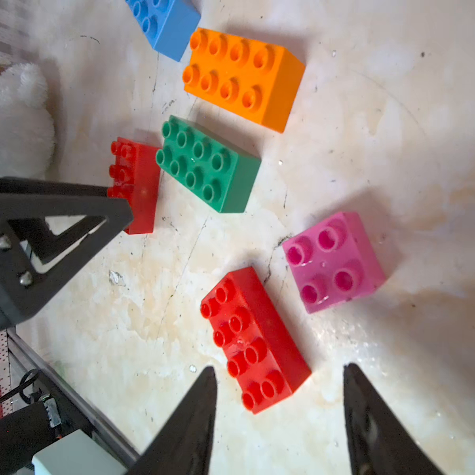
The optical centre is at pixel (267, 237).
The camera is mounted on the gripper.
### Camera-frame coordinates of the pink square (x right, y down, z forward), in millimeters?
(24, 9, 110)

